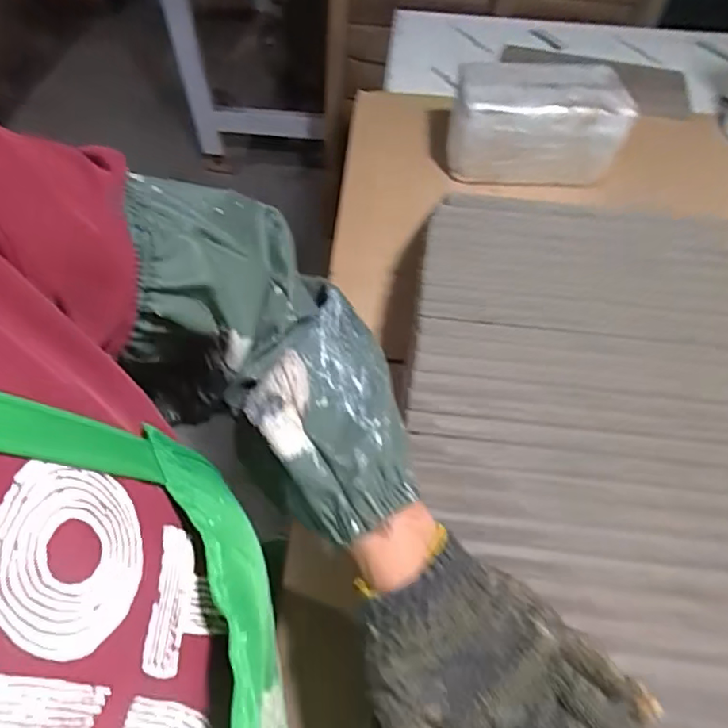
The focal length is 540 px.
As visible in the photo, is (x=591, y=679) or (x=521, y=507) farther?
(x=521, y=507)

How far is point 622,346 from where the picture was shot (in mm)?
437

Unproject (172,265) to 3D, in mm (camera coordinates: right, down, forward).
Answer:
(-90, -47, 256)

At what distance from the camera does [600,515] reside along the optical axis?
0.359m

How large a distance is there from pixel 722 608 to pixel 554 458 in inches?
5.03

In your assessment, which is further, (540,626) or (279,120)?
(279,120)

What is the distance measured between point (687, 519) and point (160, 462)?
33.5 centimetres

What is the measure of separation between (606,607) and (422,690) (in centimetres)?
13.5

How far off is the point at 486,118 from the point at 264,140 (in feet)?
6.109

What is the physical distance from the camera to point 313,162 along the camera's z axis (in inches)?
89.83

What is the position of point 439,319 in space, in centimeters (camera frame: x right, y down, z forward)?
(6.2, -3.7, 44.7)

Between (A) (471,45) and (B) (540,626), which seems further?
(A) (471,45)

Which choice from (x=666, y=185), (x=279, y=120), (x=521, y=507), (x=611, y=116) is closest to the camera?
(x=521, y=507)

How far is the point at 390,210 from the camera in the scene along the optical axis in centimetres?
72.2

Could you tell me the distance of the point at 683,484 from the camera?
372mm

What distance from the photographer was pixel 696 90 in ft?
3.026

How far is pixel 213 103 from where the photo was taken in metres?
2.313

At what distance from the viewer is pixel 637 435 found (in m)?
0.392

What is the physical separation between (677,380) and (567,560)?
0.571ft

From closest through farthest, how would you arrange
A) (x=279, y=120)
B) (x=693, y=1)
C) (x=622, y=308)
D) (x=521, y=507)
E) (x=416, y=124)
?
(x=521, y=507), (x=622, y=308), (x=416, y=124), (x=693, y=1), (x=279, y=120)

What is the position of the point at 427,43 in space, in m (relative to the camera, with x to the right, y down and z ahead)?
(0.111, -0.557, 0.943)

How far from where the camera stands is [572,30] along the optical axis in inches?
37.69

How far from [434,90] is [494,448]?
2.347 feet
